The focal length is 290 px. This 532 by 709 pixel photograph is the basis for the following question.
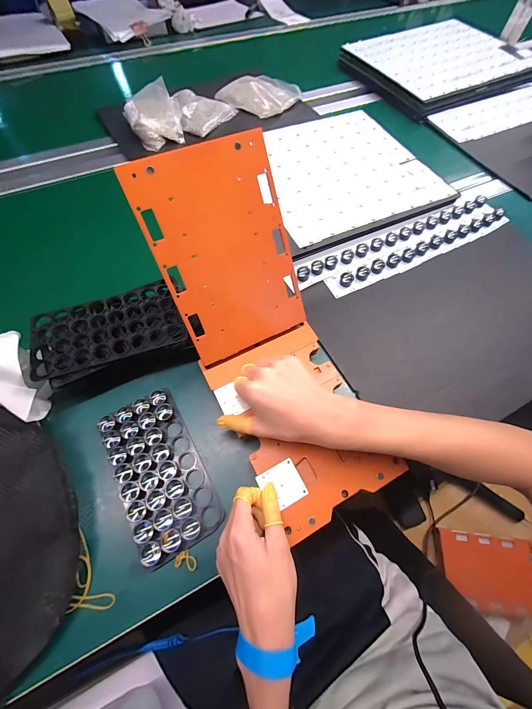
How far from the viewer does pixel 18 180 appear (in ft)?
2.044

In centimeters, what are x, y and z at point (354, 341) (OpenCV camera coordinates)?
(14.1, -2.0, 45.3)

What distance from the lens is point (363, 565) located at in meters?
0.438

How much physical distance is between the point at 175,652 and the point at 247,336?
47.8cm

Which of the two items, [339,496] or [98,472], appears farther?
[98,472]

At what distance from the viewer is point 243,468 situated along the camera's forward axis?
369 millimetres

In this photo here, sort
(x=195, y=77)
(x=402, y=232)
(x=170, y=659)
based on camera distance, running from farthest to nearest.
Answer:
(x=195, y=77) > (x=402, y=232) > (x=170, y=659)

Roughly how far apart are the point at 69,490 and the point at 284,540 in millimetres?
247

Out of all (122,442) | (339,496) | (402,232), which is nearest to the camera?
(339,496)

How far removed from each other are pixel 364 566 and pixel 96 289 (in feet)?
3.408

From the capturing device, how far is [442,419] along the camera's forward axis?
31.8 cm

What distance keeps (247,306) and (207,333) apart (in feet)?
0.208

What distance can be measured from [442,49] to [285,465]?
4.018 feet

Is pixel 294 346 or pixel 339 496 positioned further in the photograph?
pixel 294 346

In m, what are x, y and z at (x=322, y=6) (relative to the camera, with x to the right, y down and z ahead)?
(0.365, -2.241, 1.838)

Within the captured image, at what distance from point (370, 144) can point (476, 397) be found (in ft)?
1.974

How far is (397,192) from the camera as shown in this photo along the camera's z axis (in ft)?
1.933

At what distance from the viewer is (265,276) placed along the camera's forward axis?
370mm

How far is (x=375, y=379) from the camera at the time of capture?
421 millimetres

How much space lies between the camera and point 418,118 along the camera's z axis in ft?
2.426

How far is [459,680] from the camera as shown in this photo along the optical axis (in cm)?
35.1

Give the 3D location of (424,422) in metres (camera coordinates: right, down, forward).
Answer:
(0.172, 0.074, 0.310)

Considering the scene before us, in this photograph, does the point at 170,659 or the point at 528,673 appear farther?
the point at 528,673
